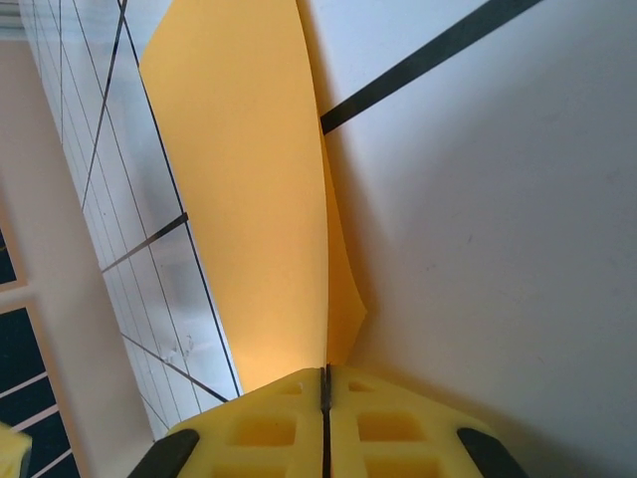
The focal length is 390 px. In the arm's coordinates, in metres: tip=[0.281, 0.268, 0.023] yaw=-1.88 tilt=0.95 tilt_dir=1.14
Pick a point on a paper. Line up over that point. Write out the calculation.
Paper: pixel (226, 75)
Spot straight below the gripper: (363, 369)
Offset right in the picture ≈ -0.055 m
Offset up in the picture ≈ 0.072 m
Picture right, in the arm's axes = (cos(yaw), sin(yaw)) = (cos(-1.88), sin(-1.88)) = (-0.304, -0.953)
Picture up, in the arm's axes = (-sin(yaw), cos(yaw)) = (0.953, -0.304)
Move = offset right × picture right + offset up × picture up = -0.055 × (-0.304, -0.953) + 0.072 × (0.953, -0.304) = (0.085, 0.031) m
New position = tip + move = (0.281, 0.268) + (0.085, 0.031) = (0.366, 0.299) m
Distance to move = √(0.085² + 0.031²) = 0.090 m
Lined up already (within 0.02 m)? 0.090 ≥ 0.02, so no
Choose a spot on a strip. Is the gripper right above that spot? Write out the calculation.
Strip: pixel (434, 50)
Spot straight below the gripper: (363, 369)
Offset right in the picture ≈ 0.016 m
Offset up in the picture ≈ 0.071 m
Picture right, in the arm's axes = (cos(yaw), sin(yaw)) = (cos(-1.88), sin(-1.88)) = (-0.304, -0.953)
Picture up, in the arm's axes = (-sin(yaw), cos(yaw)) = (0.953, -0.304)
Move = offset right × picture right + offset up × picture up = 0.016 × (-0.304, -0.953) + 0.071 × (0.953, -0.304) = (0.063, -0.037) m
New position = tip + move = (0.281, 0.268) + (0.063, -0.037) = (0.344, 0.231) m
Distance to move = √(0.063² + (-0.037)²) = 0.073 m
Lined up (within 0.02 m)? 0.073 ≥ 0.02, so no
